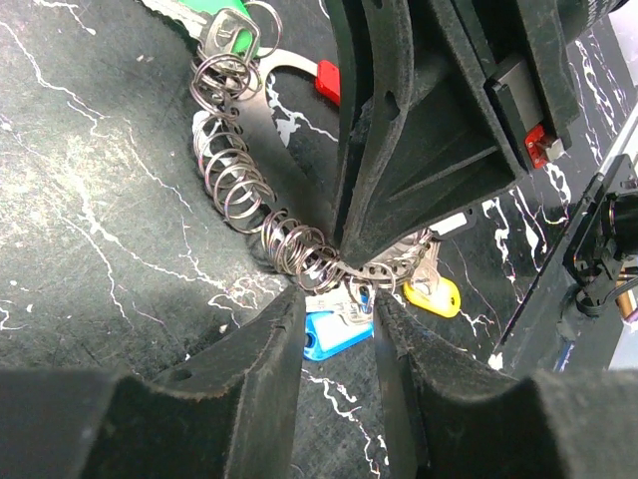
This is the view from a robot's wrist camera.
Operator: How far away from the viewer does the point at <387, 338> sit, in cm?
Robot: About 9.9cm.
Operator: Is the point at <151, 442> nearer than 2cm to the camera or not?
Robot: no
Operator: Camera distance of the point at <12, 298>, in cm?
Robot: Roughly 14.0cm.
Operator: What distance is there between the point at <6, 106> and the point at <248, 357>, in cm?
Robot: I'd say 12.7cm.
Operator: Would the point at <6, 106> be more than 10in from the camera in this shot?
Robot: no
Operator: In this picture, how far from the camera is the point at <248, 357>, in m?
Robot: 0.084m, roughly.
